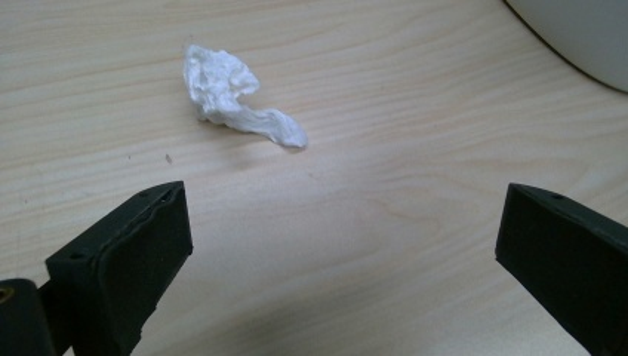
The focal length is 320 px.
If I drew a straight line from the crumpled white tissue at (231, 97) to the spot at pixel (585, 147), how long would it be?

7.5 in

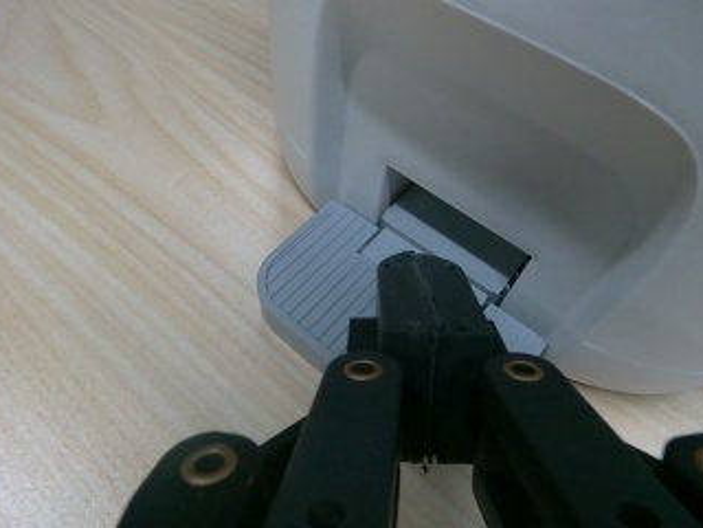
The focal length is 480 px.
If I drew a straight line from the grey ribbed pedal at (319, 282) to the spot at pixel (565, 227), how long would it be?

2.3 in

